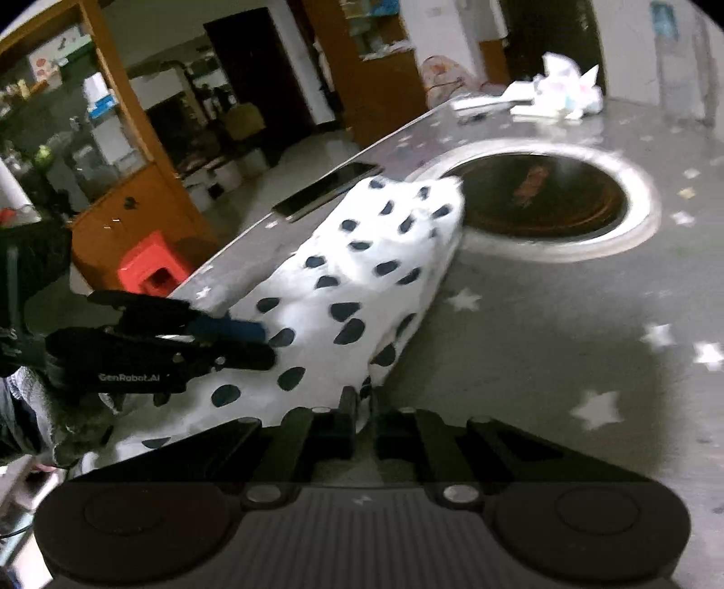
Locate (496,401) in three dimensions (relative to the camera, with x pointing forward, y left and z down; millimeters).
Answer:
(169, -74, 48)

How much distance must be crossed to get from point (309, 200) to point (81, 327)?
35.1cm

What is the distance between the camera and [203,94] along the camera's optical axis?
143.97 inches

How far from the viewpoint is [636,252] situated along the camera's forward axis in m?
0.202

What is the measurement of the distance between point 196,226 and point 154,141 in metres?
0.582

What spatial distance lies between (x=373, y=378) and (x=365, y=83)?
9.425 ft

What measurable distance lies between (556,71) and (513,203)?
1.327ft

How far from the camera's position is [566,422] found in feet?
0.474

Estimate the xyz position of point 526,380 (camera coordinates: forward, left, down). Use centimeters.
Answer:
(17.0, -9.3, 3.8)

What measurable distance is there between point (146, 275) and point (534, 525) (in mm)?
1632

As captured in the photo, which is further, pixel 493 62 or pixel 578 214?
pixel 493 62

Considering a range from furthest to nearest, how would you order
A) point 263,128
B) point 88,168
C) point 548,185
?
point 263,128, point 88,168, point 548,185

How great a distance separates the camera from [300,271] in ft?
0.986

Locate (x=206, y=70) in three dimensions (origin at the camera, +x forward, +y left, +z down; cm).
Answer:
(299.8, 190.1, -297.7)

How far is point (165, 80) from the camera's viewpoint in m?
2.629

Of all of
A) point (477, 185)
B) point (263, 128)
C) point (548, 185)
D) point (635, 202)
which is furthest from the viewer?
point (263, 128)

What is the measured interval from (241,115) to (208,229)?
2.067 m

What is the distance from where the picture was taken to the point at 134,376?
0.143 meters

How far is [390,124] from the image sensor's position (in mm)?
2644

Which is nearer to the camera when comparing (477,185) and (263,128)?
(477,185)

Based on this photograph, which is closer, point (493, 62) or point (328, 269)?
point (328, 269)

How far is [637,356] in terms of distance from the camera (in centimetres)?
14.9

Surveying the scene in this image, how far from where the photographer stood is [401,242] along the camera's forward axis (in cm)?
28.9
